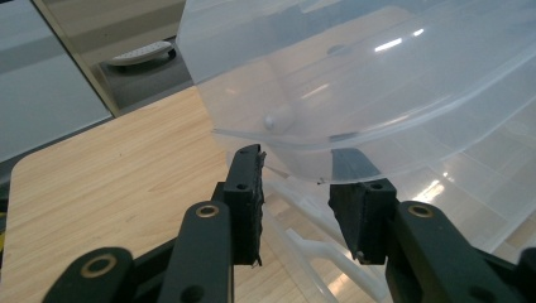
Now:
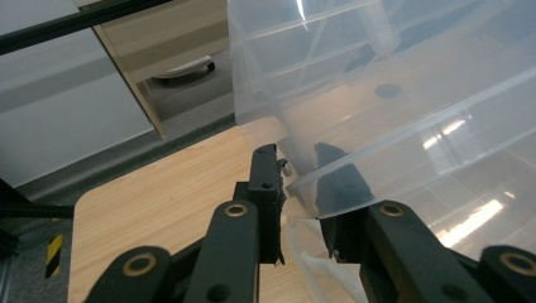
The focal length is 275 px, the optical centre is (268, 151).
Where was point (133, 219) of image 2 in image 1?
[78, 176]
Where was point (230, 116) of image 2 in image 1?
hidden
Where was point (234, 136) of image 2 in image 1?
[187, 97]
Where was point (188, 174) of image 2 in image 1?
[139, 132]
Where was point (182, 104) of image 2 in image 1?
[142, 91]
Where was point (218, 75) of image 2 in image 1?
[179, 61]
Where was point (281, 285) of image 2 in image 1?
hidden
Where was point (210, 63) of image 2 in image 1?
[170, 50]
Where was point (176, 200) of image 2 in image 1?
[125, 156]
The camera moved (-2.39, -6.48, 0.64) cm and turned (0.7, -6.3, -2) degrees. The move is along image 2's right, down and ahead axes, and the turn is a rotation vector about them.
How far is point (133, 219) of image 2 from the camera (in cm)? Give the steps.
Match in image 1: (78, 176)
Lens distortion: small
Without the rotation = (78, 176) rotated by (-0.7, 6.3, 2) degrees = (119, 172)
Disparity in y = 172 − 219 = -47 px
Pixels from centre = 172 − 151 = 21 px
Depth = (focal length × move down − pixels from centre × move ahead) ÷ disparity = (275 × (-6.48) − 21 × 0.64) ÷ (-47) = (-1782 − 13.44) ÷ (-47) = -1795.44 ÷ (-47) = 38.2 cm
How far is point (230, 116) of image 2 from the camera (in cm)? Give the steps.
Match in image 1: hidden, so can't triangulate
Depth by eye ≈ 151.2 cm
